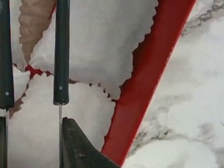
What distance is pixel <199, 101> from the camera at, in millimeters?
303 mm

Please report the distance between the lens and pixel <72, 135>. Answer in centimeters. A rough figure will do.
12 cm

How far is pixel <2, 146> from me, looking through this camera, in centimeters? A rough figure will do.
12 cm

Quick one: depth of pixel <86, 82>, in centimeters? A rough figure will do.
24 cm

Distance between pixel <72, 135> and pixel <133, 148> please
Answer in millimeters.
185 mm

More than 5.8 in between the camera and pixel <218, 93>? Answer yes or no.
yes

